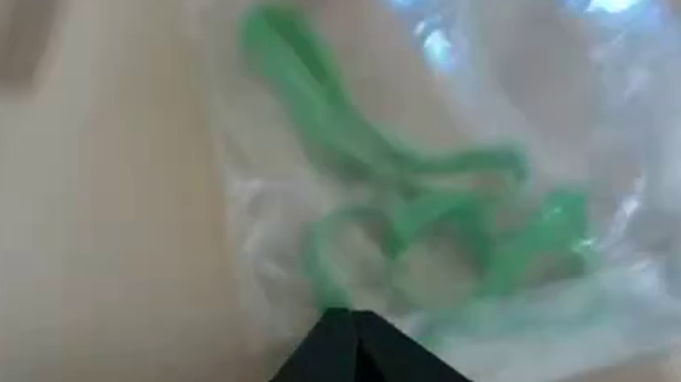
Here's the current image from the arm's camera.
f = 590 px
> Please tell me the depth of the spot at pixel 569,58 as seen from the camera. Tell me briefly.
Roughly 7.1 inches from the viewpoint.
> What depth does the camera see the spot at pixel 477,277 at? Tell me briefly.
Close to 5.4 inches.
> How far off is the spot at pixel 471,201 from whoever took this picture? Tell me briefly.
About 5.6 inches.
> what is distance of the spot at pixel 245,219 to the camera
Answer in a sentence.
Its depth is about 4.5 inches.
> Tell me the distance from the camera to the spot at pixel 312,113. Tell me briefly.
Somewhere near 5.1 inches.
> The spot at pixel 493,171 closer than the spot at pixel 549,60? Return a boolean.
True
